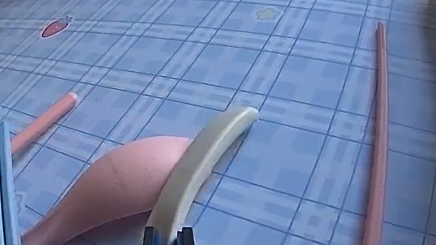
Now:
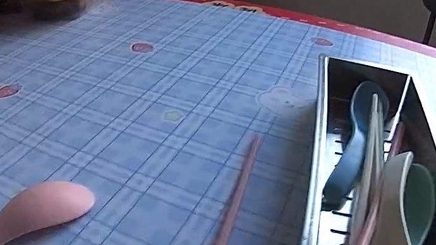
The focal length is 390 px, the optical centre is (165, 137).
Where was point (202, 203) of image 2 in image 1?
[338, 120]
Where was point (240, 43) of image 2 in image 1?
out of view
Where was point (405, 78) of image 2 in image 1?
out of view
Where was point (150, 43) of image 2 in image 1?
out of view
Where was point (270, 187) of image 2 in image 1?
[416, 88]
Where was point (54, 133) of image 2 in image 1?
[119, 62]
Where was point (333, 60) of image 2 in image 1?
out of view
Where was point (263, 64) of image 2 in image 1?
out of view
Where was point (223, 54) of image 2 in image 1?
out of view
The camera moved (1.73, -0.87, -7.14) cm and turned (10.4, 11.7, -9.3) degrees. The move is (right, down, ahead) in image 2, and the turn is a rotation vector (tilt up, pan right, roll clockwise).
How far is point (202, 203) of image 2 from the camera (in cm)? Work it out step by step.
Match in image 1: (338, 120)
Lens distortion: too large to triangulate
Depth by eye ≈ 24.3 cm
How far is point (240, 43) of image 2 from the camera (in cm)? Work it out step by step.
Match in image 1: out of view, so can't triangulate
Depth by eye ≈ 44.4 cm
